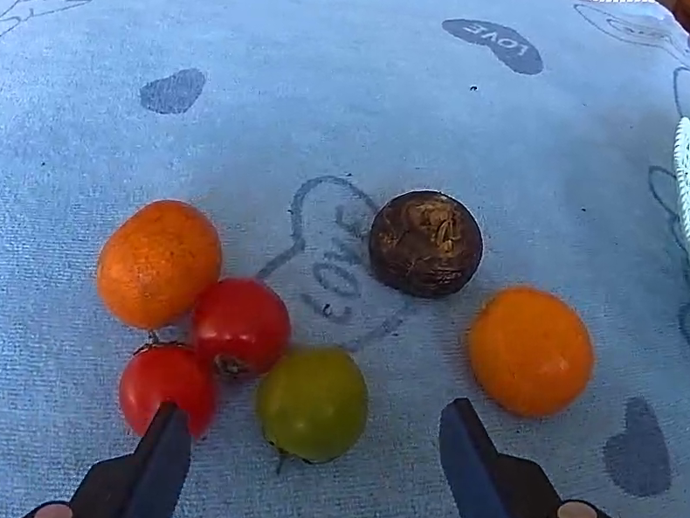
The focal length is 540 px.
**Question:** Would a 6 cm slot accommodate the green tomato located at (313, 399) widthwise?
a: No
b: Yes
**Answer:** b

**Question:** What's the distance from my viewpoint to the orange located at (527, 344)?
a: 4.9 cm
b: 8.4 cm
c: 14.7 cm
**Answer:** c

**Question:** What's the distance to the green tomato located at (313, 399) from the camera position?
a: 26.7 cm
b: 6.6 cm
c: 3.3 cm
d: 13.3 cm
**Answer:** d

